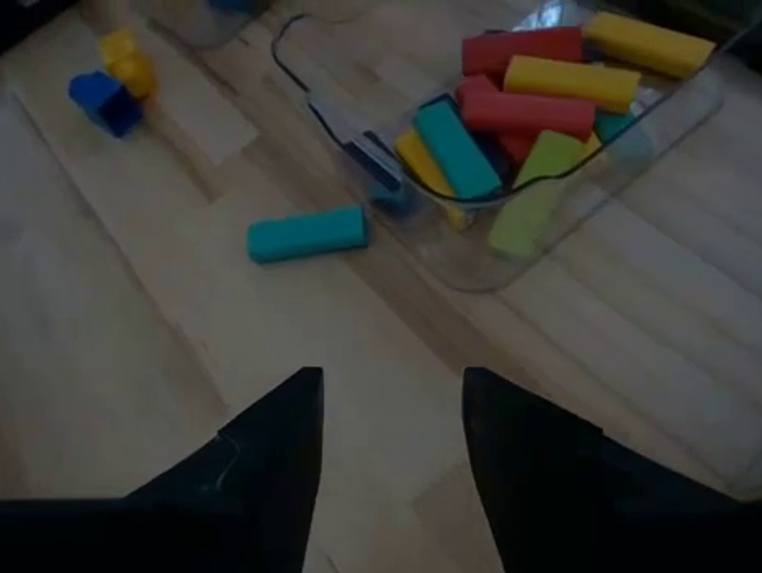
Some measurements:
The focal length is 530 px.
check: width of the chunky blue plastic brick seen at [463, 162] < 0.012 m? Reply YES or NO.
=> NO.
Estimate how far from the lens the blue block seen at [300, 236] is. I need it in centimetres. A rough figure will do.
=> About 34 cm.
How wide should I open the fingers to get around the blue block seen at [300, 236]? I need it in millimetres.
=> About 26 mm.
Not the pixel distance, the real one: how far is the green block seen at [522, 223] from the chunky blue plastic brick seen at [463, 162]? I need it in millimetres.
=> About 49 mm.
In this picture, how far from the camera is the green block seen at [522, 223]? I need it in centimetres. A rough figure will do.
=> About 30 cm.
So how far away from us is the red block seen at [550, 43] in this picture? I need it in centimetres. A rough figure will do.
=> About 34 cm.
